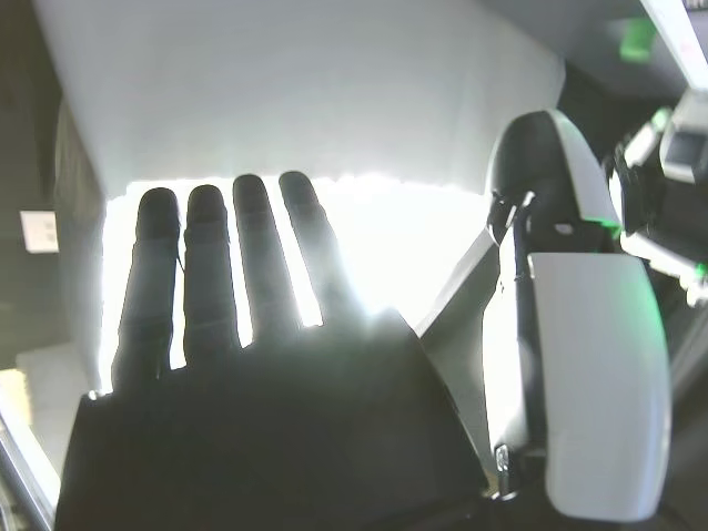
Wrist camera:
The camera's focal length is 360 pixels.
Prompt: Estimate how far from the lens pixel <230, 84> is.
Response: 30.9 centimeters.

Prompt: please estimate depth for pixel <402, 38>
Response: 38.8 centimeters.

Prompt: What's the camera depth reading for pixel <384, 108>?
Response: 40.7 centimeters.

